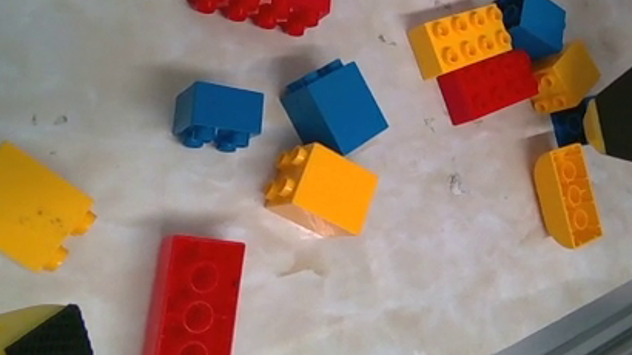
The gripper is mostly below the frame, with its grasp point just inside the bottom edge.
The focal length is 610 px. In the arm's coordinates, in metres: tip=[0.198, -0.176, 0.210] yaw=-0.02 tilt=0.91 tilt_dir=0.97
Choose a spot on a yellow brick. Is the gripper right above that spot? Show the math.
Yellow brick: at (14, 204)
Going straight down, the gripper lands at: (110, 300)
Gap right in the image ≈ -0.042 m
Gap up in the image ≈ 0.034 m
Image right, in the arm's axes = (cos(yaw), sin(yaw)) = (cos(-0.02), sin(-0.02)) = (1.000, -0.020)
Image up, in the arm's axes = (-sin(yaw), cos(yaw)) = (0.020, 1.000)
Move = gap right * image right + gap up * image up = -0.042 * (1.000, -0.020) + 0.034 * (0.020, 1.000) = (-0.041, 0.035) m
New position = tip + move = (0.198, -0.176) + (-0.041, 0.035) = (0.157, -0.141) m
Length of the move = sqrt((-0.041)^2 + 0.035^2) = 0.054 m
Lined up (within 0.02 m)? 0.054 >= 0.02, so no
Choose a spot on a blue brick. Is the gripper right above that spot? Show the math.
Blue brick: at (333, 111)
Going straight down, the gripper lands at: (110, 300)
Gap right in the image ≈ 0.085 m
Gap up in the image ≈ 0.089 m
Image right, in the arm's axes = (cos(yaw), sin(yaw)) = (cos(-0.02), sin(-0.02)) = (1.000, -0.020)
Image up, in the arm's axes = (-sin(yaw), cos(yaw)) = (0.020, 1.000)
Move = gap right * image right + gap up * image up = 0.085 * (1.000, -0.020) + 0.089 * (0.020, 1.000) = (0.087, 0.087) m
New position = tip + move = (0.198, -0.176) + (0.087, 0.087) = (0.285, -0.089) m
Length of the move = sqrt(0.087^2 + 0.087^2) = 0.123 m
Lined up (within 0.02 m)? 0.123 >= 0.02, so no
